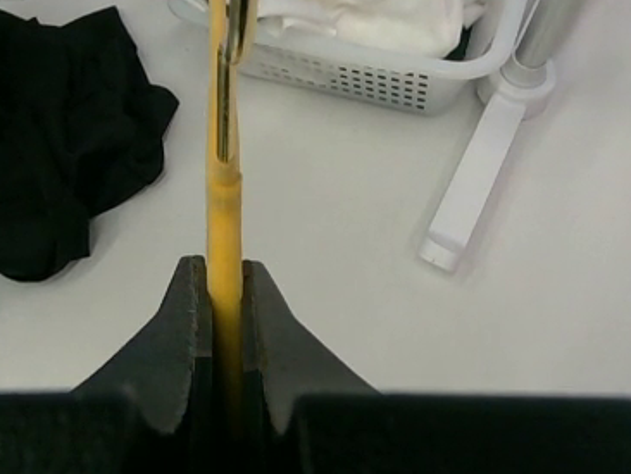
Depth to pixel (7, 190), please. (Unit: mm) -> It's 492 mm away.
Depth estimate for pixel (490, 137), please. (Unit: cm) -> Around 53.9 cm.
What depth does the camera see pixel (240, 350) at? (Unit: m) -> Estimated at 0.096 m.
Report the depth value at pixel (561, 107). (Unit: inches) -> Pixel (561, 107) sits about 22.7 in away.
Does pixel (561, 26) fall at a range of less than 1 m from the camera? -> yep
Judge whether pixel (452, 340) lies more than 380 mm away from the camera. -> yep
